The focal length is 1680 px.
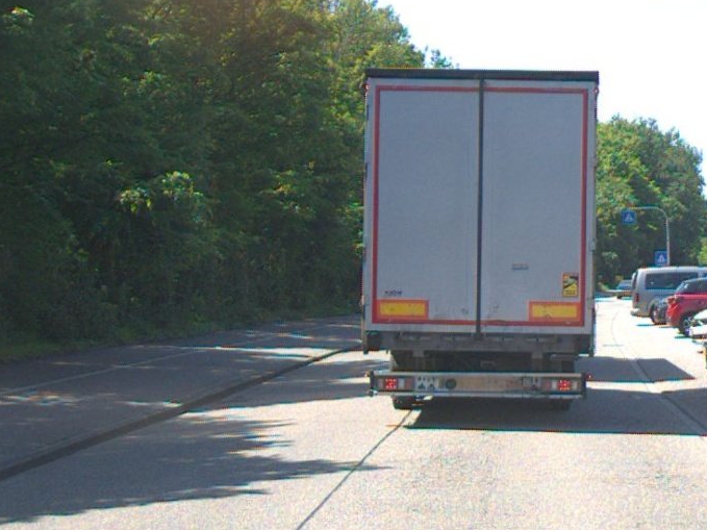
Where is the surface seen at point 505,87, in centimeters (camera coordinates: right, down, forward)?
(163, -181, 1792)

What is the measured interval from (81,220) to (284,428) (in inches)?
820

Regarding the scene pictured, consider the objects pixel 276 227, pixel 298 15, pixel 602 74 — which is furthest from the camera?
pixel 276 227

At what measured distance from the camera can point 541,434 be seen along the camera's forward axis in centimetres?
1746

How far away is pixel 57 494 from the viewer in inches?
535

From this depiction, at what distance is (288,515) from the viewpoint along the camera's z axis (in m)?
11.3

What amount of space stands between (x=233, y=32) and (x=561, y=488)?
38.6 meters

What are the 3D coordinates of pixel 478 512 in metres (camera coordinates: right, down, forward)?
(0.84, 1.59, 11.26)

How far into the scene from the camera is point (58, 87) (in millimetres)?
29332

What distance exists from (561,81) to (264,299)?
42.1 m

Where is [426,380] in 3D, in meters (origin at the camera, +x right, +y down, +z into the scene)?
(0.79, 1.19, 18.28)

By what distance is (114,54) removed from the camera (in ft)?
133

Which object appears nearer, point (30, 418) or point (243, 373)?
point (30, 418)

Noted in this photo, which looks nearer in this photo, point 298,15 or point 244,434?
point 244,434

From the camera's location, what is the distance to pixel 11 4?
1005 inches

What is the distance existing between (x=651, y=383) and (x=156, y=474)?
13225 mm

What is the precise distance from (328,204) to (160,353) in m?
27.0

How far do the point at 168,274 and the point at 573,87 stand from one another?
92.3ft

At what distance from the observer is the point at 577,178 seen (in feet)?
65.4

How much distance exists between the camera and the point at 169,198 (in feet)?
131

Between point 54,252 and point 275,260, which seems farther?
point 275,260

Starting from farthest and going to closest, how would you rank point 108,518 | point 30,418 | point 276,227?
1. point 276,227
2. point 30,418
3. point 108,518

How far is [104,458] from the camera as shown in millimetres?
16796
